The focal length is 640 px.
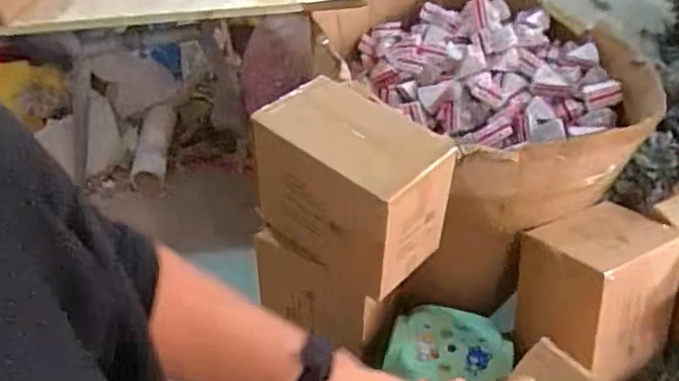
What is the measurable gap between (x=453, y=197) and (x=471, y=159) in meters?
0.123

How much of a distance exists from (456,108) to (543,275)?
19.38 inches

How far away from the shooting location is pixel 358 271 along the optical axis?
1386 millimetres

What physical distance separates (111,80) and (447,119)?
109.2cm

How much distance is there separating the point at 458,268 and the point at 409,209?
0.421 metres

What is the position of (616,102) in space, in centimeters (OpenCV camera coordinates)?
(70.3, -22.2, 162.3)

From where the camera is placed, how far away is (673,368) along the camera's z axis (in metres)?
1.484

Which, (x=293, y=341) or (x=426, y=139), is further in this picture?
(x=426, y=139)

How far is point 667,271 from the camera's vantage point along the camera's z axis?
1446 millimetres

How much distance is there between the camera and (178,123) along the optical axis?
2209 millimetres

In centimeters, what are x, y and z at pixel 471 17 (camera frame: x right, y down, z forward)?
(37.8, -49.4, 182.7)

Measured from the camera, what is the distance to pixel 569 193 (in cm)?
145.3

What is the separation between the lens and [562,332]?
1.358 metres

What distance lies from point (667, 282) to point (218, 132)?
143.2 cm

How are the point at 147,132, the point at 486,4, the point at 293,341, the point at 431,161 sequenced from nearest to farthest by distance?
the point at 293,341 → the point at 431,161 → the point at 486,4 → the point at 147,132

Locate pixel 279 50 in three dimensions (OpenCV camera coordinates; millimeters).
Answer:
(-209, -486, 2213)

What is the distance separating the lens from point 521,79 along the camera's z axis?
168.5cm

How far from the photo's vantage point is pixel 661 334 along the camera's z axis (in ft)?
4.896

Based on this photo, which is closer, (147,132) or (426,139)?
(426,139)

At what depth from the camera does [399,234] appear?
4.249 ft

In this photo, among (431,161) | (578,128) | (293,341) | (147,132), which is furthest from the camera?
(147,132)

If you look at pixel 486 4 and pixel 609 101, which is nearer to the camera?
pixel 609 101

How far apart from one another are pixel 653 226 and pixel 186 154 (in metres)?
1.476
